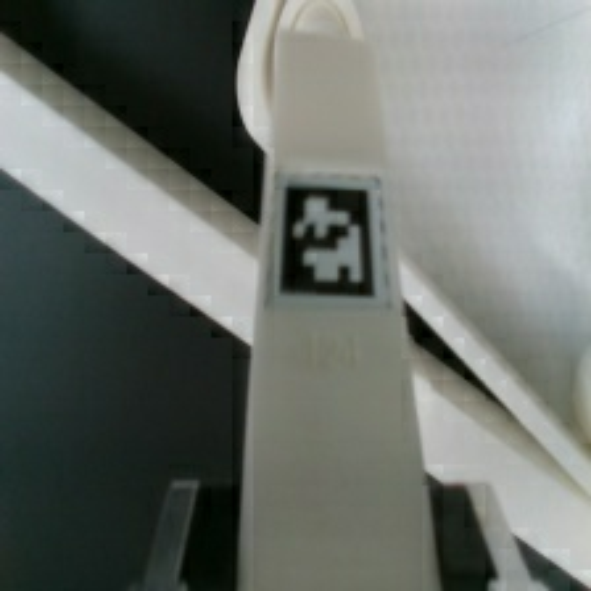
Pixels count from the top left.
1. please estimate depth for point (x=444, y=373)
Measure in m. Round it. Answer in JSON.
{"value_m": 0.19}
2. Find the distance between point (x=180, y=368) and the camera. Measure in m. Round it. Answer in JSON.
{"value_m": 0.21}
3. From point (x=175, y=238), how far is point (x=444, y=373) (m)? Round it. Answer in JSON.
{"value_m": 0.12}
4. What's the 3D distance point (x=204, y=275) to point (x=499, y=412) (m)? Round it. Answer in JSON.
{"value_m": 0.13}
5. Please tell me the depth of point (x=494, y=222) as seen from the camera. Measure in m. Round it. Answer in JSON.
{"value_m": 0.19}
